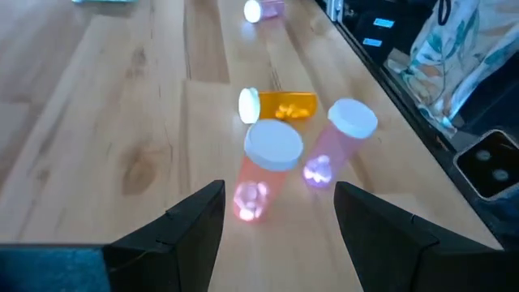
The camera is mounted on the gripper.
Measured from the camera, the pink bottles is 11.1 cm away.
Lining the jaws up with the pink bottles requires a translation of 0.6 cm left and 1.2 cm up.
